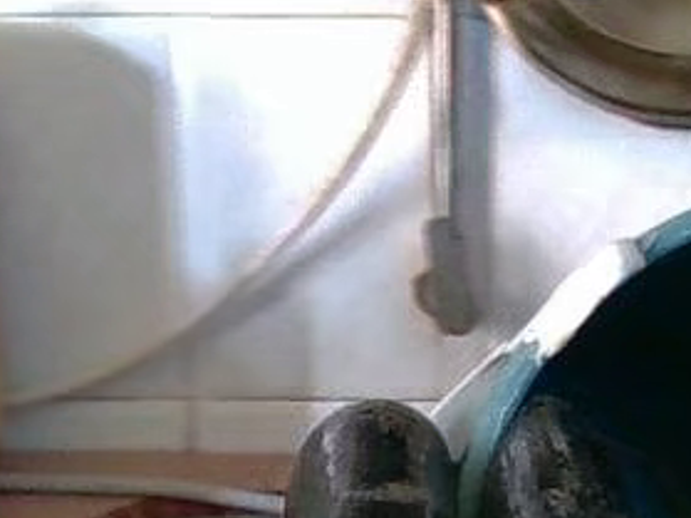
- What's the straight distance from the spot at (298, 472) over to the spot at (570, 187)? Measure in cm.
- 55.9 cm.
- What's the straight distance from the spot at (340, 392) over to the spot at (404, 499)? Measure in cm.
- 57.5 cm.
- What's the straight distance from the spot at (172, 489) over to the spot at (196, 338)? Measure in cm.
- 10.4 cm.
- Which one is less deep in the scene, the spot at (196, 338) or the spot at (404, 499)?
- The spot at (404, 499).
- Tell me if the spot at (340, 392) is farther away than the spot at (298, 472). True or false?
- True.
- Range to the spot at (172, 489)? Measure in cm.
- 57.0 cm.
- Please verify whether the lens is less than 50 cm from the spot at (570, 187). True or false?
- False.
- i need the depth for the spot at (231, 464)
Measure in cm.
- 62.4 cm.
